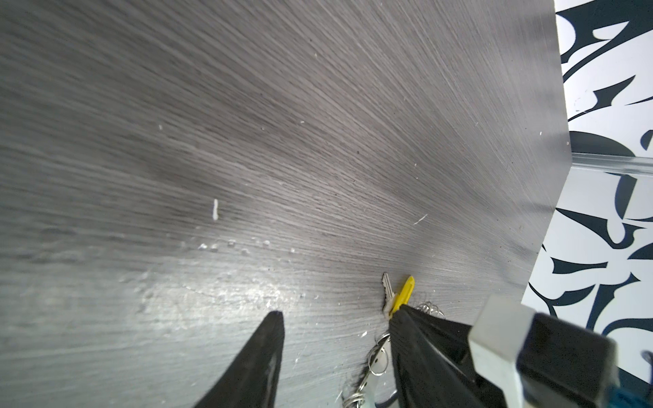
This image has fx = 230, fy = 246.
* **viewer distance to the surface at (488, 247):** 0.378 metres.
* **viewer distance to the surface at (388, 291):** 0.223 metres.
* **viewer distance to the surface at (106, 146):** 0.085 metres.
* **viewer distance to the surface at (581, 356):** 0.090 metres.
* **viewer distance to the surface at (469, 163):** 0.268 metres.
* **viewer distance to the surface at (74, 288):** 0.089 metres.
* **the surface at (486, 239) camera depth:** 0.361 metres.
